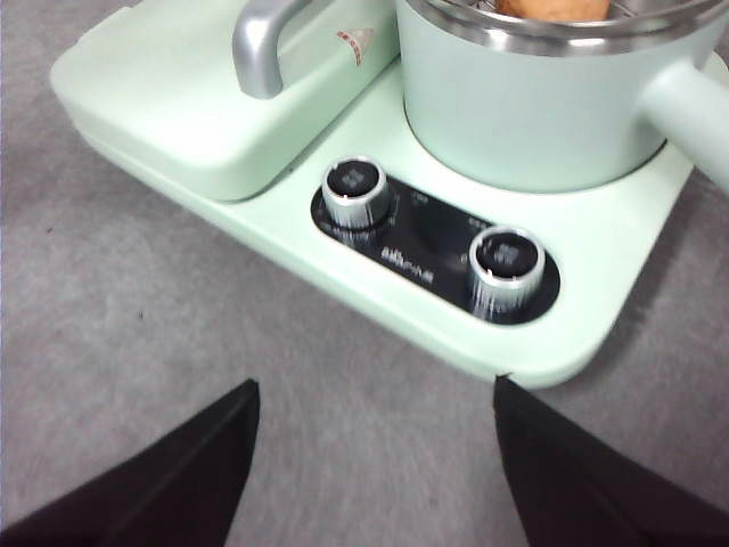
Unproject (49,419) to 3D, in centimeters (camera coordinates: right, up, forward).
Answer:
(-17.9, -8.2, 28.5)

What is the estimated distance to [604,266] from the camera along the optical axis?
0.792 ft

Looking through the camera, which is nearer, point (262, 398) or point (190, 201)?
point (262, 398)

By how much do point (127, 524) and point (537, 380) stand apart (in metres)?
0.186

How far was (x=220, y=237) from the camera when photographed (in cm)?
34.4

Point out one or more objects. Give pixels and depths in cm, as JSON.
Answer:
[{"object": "grey tabletop", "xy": [149, 309], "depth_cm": 31.8}]

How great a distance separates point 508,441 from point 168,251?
29.1cm

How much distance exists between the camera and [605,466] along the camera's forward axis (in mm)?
81

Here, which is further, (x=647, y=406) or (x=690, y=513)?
(x=647, y=406)

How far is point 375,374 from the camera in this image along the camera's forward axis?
0.280 m

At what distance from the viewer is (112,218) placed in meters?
0.363

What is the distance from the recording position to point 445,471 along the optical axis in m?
0.250

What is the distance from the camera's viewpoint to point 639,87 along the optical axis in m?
0.213

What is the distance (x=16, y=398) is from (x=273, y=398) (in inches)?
5.93

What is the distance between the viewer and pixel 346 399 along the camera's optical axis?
274 mm

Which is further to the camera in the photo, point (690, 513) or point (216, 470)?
point (216, 470)

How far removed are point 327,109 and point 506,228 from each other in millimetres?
131

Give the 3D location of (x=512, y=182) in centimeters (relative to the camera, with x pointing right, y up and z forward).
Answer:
(7.2, 4.6, 26.6)
